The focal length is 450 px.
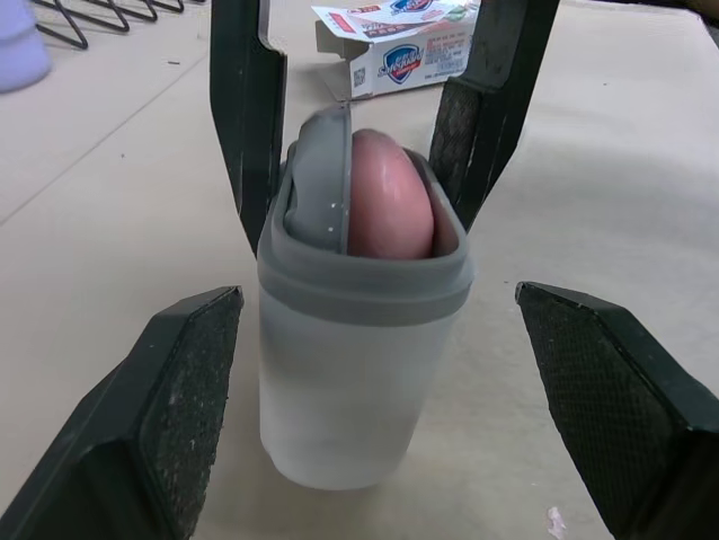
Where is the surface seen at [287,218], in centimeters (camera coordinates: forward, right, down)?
(8.1, -1.3, -1.0)

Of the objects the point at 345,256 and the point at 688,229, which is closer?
the point at 345,256

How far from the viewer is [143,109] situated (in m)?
0.276

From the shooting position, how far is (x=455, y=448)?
0.136 m

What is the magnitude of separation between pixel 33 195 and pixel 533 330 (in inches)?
9.65

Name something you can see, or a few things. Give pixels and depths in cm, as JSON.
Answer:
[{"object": "white cardboard soap pack", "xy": [406, 45], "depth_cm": 27.0}]

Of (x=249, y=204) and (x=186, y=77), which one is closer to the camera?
(x=249, y=204)

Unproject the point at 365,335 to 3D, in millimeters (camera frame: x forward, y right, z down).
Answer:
(77, 1, 11)

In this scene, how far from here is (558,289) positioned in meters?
0.090

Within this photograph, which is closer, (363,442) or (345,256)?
(345,256)

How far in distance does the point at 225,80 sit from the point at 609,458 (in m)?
0.099

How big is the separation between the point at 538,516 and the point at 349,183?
110 mm

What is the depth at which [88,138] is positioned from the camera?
0.255m

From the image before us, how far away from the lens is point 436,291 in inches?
2.98

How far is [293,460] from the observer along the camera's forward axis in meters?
0.106

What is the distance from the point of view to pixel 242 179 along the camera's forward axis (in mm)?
99

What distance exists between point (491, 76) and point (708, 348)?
0.143m

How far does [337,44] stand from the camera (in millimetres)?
298
